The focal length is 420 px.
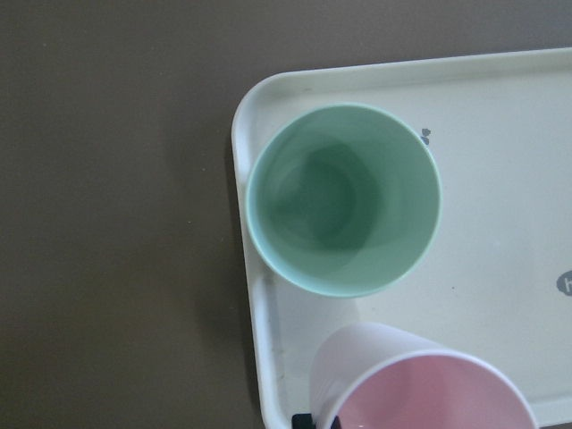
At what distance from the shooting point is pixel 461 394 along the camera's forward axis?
0.681ft

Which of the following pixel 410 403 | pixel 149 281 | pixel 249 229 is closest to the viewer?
pixel 249 229

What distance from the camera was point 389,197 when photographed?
20.5cm

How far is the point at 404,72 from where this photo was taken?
0.242 meters

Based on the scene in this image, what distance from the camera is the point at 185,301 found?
24.1 cm

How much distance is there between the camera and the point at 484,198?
0.252 meters

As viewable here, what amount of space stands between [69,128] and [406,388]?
234 millimetres

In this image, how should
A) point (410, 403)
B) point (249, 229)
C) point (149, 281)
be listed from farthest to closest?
point (149, 281), point (410, 403), point (249, 229)

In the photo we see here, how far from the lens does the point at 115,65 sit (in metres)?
0.234

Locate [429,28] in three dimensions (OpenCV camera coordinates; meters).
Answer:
(0.085, -0.113, 0.247)

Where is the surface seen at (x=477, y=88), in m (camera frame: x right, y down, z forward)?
(0.115, -0.077, 0.249)

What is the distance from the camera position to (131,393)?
0.240m

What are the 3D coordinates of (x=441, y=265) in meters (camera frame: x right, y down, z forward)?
(0.094, 0.030, 0.252)

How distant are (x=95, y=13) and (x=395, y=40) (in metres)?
0.173

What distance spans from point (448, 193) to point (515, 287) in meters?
0.072

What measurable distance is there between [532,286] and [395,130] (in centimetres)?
15.7

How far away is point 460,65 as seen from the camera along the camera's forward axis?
0.803 feet

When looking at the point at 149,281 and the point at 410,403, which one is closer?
the point at 410,403

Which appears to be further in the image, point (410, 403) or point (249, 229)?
point (410, 403)

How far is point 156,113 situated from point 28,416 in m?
0.189

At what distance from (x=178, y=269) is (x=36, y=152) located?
10.3 centimetres

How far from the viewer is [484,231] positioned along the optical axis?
0.830 ft

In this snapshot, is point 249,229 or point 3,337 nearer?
point 249,229
